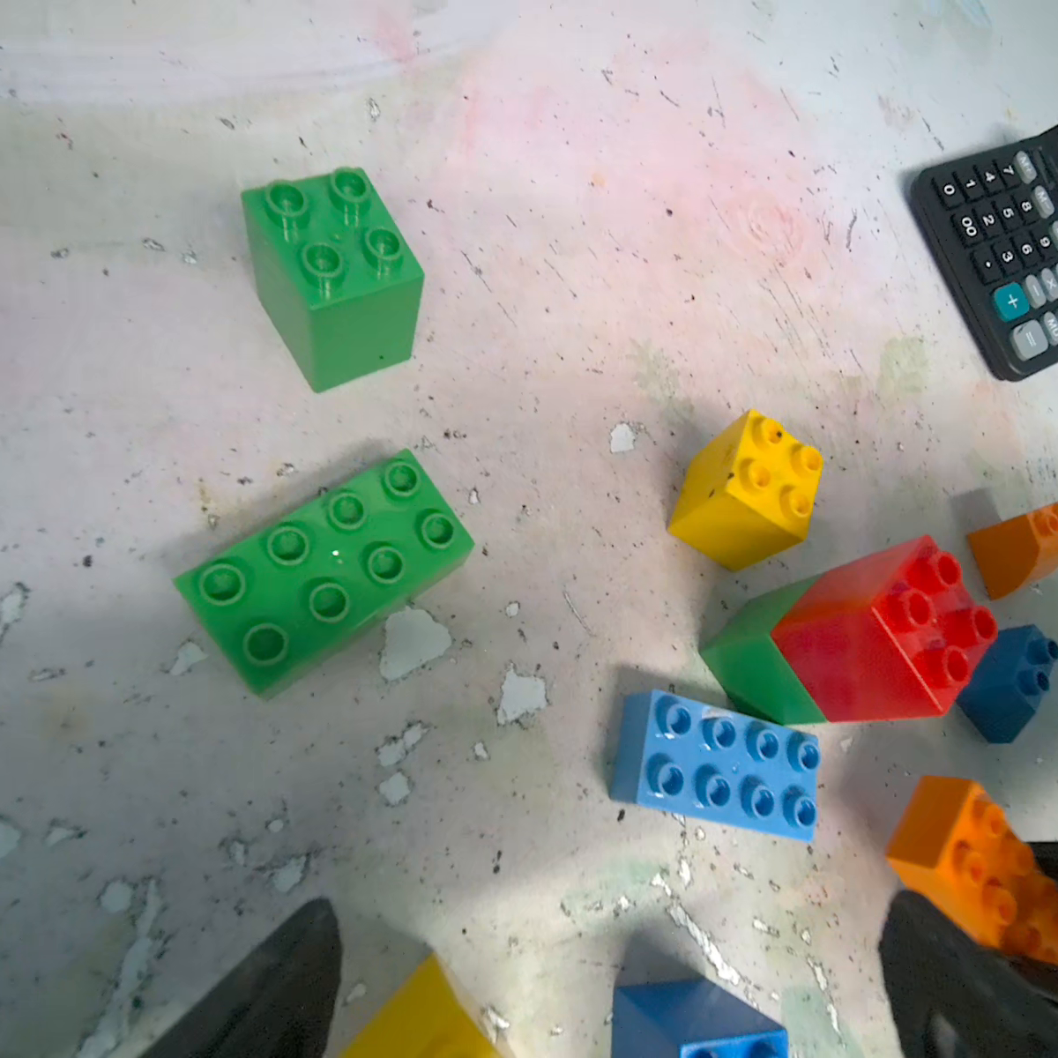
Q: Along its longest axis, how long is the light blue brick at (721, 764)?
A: Around 0.066 metres, longest side.
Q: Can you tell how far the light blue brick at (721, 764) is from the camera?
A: About 0.179 metres.
